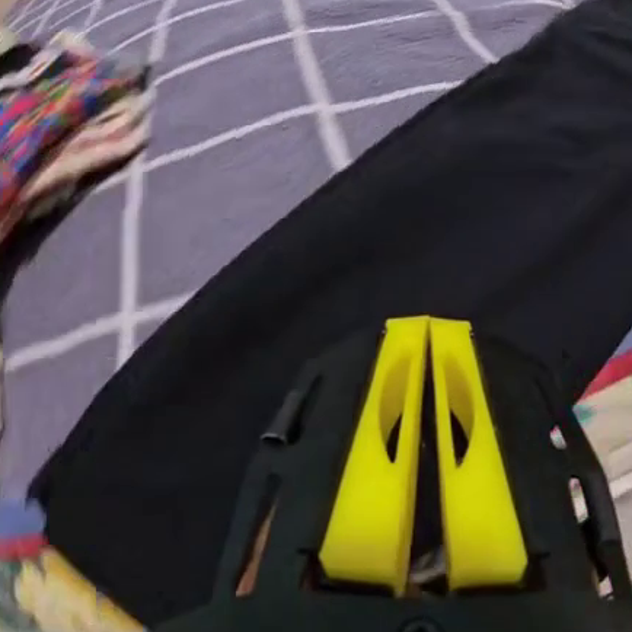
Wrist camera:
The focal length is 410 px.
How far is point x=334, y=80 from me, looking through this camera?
Maybe 41.4cm.
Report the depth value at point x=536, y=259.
Its depth is about 27.8cm.
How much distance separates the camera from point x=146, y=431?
Estimated at 28.9cm.
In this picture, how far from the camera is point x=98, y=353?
33.6cm.
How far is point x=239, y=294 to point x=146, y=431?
approx 12.2cm
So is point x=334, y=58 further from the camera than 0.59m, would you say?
No
